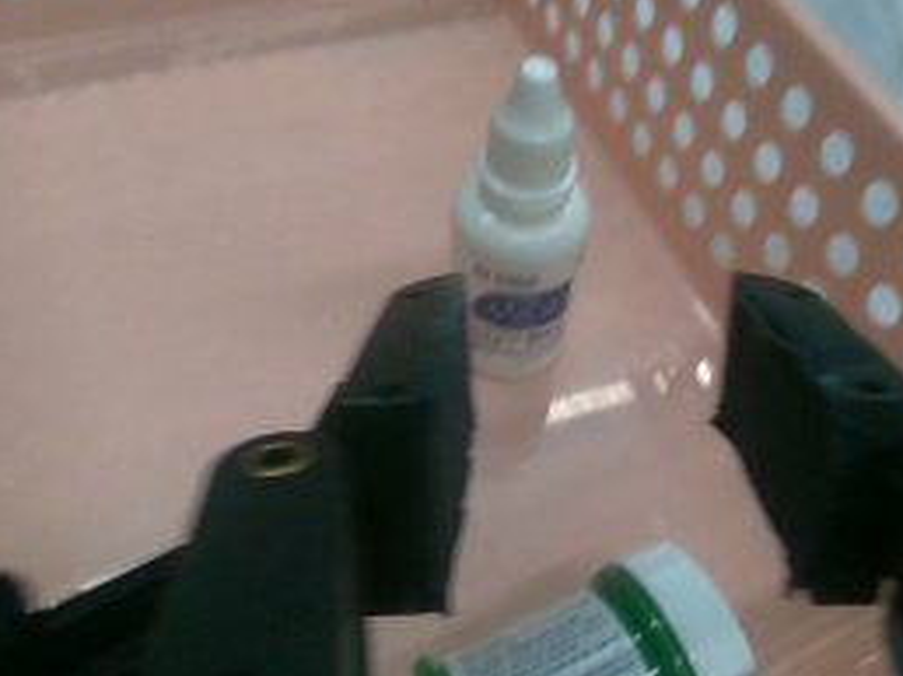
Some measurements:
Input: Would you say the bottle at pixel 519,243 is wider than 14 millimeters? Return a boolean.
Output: True
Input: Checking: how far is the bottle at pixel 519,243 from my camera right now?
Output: 15.8 centimeters.
